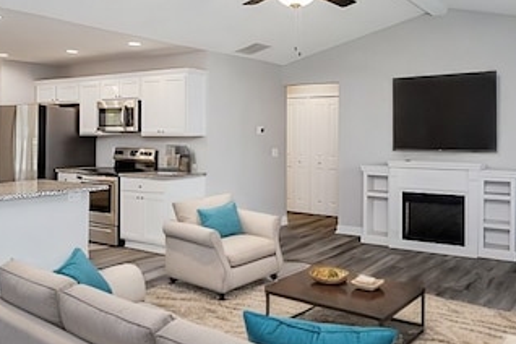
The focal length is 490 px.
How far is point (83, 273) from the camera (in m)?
2.49
